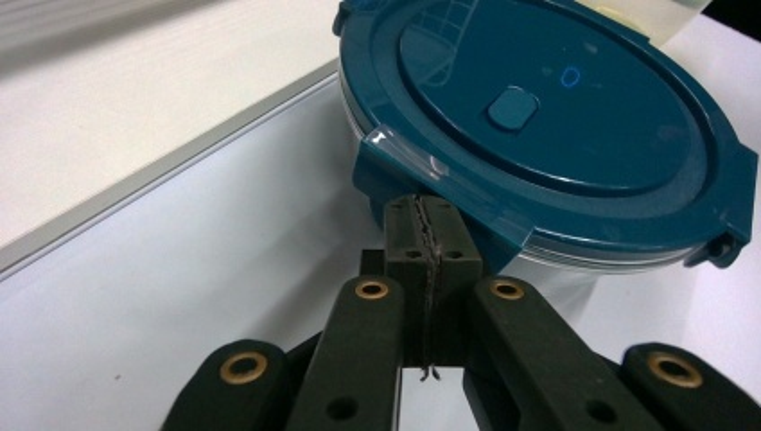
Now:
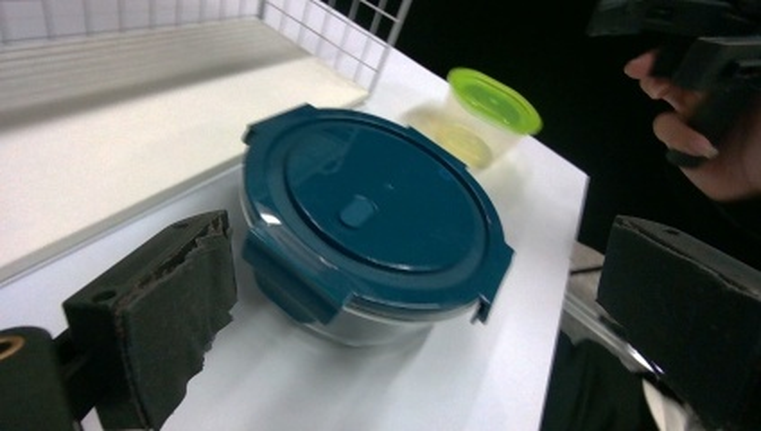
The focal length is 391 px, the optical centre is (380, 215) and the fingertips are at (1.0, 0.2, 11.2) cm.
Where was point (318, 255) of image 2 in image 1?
[468, 173]
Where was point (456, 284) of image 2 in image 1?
[679, 209]
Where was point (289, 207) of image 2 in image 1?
[413, 105]
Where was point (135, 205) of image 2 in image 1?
[216, 129]
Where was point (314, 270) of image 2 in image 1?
[469, 195]
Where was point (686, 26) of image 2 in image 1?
out of view
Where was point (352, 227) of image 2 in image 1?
[510, 129]
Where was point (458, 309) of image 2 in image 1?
[692, 246]
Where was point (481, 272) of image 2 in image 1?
[714, 188]
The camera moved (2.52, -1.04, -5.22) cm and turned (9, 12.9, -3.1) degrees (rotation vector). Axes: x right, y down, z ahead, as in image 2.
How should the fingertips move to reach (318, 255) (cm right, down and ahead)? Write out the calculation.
Match in image 1: (468, 173)
Lens distortion: small
With the camera's turn undone = (468, 173) rotated by (-9, -12.9, 3.1) degrees = (379, 237)
Disparity in x = 379 − 318 = 61 px
Pixels from centre = 379 − 380 = -1 px
Depth = (focal length × move right − pixels from centre × move ahead) / disparity = (391 × 2.52 − (-1) × (-5.22)) / 61 = (985.32 − 5.22) / 61 = 980.1 / 61 = 16.1 cm
Right of the camera = (x − centre x) × depth / focal length = (318 − 380) × 16.1 / 391 = -2.6 cm
Down from the camera = (y − centre y) × depth / focal length = (255 − 215) × 16.1 / 391 = 1.6 cm
Offset = (right, down, depth) − fingertips = (-2.6, 1.6, 16.1) − (1.0, 0.2, 11.2) = (-3.6, 1.4, 4.9) cm
Between the fingers? no
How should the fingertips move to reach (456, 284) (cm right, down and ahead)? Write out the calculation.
Match in image 1: (679, 209)
Lens distortion: small
With the camera's turn undone = (679, 209) rotated by (-9, -12.9, 3.1) degrees = (559, 280)
Disparity in x = 559 − 456 = 103 px
Pixels from centre = 559 − 380 = 179 px
Depth = (focal length × move right − pixels from centre × move ahead) / disparity = (391 × 2.52 − 179 × (-5.22)) / 103 = (985.32 − (-934.38)) / 103 = 1919.7 / 103 = 18.6 cm
Right of the camera = (x − centre x) × depth / focal length = (456 − 380) × 18.6 / 391 = 3.6 cm
Down from the camera = (y − centre y) × depth / focal length = (284 − 215) × 18.6 / 391 = 3.3 cm
Offset = (right, down, depth) − fingertips = (3.6, 3.3, 18.6) − (1.0, 0.2, 11.2) = (2.6, 3.1, 7.4) cm
Between the fingers? no
